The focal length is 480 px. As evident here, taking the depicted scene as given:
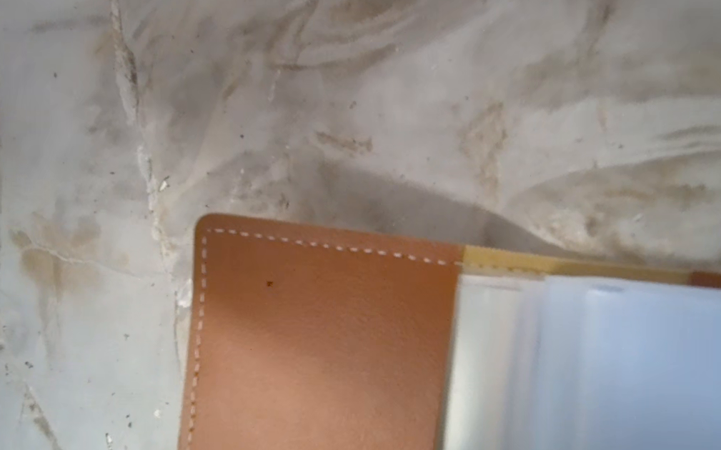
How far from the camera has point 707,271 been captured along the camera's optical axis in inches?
3.18

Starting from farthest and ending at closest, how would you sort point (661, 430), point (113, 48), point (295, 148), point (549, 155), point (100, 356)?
point (113, 48) > point (100, 356) > point (295, 148) > point (549, 155) > point (661, 430)

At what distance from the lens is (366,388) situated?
3.79 inches

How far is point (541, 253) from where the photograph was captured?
0.098 m

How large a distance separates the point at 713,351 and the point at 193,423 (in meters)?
0.109

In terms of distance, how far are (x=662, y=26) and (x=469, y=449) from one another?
0.087 m

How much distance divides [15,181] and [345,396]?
0.620 feet

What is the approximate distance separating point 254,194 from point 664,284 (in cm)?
10.9

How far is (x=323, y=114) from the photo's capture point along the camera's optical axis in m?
0.138

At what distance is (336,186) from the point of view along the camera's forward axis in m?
0.131

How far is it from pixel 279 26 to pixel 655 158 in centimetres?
11.0

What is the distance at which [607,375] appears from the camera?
0.260 feet

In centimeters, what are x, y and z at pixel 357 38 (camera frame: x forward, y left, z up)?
(13.5, 0.0, 4.5)

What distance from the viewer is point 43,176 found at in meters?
0.210

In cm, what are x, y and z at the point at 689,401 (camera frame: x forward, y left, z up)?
(7.2, -5.6, -2.8)

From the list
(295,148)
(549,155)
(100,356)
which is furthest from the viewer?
(100,356)

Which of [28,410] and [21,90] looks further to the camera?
[21,90]

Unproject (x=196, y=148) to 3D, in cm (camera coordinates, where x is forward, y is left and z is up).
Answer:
(16.4, 5.0, 2.1)

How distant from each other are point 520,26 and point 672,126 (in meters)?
0.040

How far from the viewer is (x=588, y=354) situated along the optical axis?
82mm

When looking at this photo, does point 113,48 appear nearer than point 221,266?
No

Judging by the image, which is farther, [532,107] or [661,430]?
[532,107]

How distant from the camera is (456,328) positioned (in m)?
0.092
